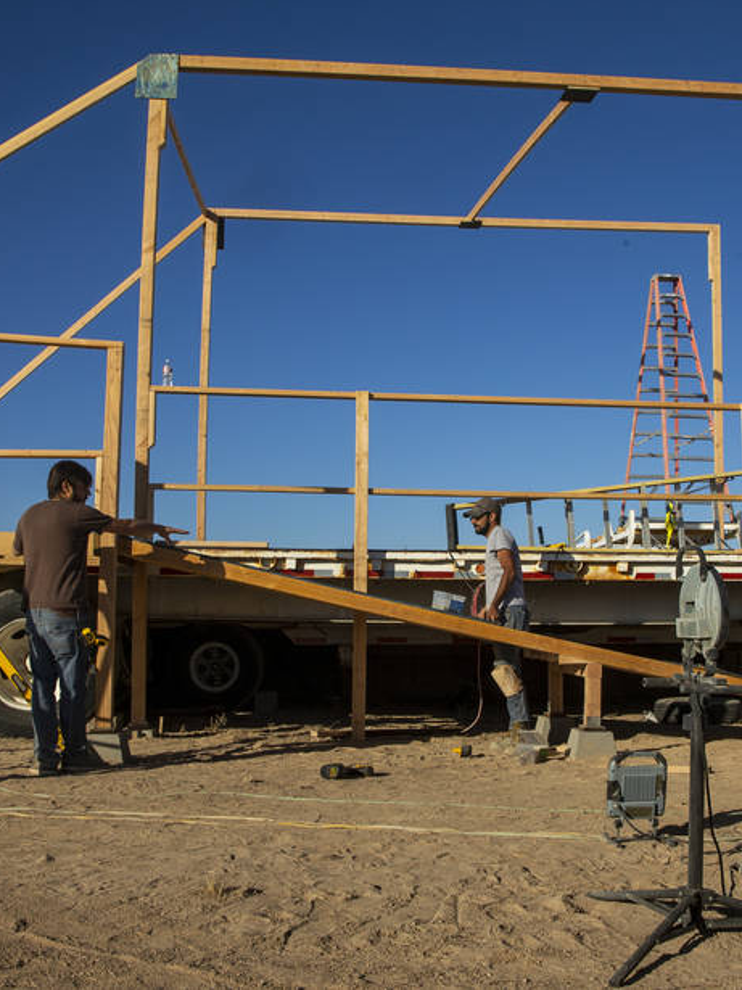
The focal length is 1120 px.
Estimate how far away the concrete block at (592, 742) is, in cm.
721.9
